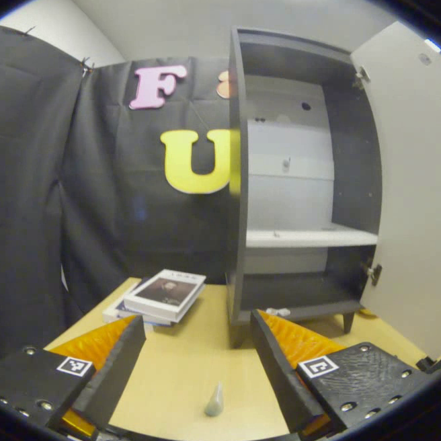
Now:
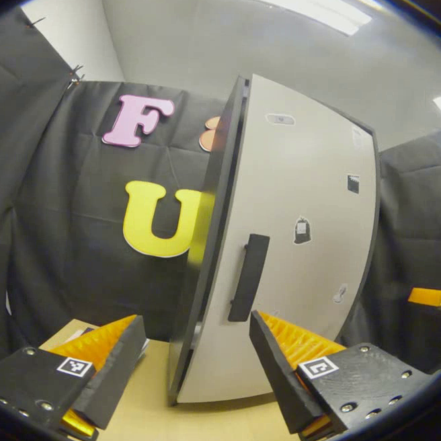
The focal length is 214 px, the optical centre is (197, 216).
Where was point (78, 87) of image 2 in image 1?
[93, 72]
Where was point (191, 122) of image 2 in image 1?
[206, 78]
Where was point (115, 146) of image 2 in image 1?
[143, 109]
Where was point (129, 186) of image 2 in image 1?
[163, 137]
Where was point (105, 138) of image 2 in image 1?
[131, 105]
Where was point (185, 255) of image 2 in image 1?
[227, 187]
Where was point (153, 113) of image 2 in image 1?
[169, 78]
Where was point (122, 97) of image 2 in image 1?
[137, 71]
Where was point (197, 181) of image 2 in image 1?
[224, 122]
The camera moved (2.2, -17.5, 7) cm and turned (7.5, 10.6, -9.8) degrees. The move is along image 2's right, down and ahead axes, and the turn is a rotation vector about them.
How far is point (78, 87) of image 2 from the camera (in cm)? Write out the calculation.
In image 1: (93, 72)
Lens distortion: too large to triangulate
Depth by eye ≈ 85.0 cm
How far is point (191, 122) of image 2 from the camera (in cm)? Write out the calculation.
In image 1: (206, 78)
Lens distortion: too large to triangulate
Depth by eye ≈ 96.1 cm
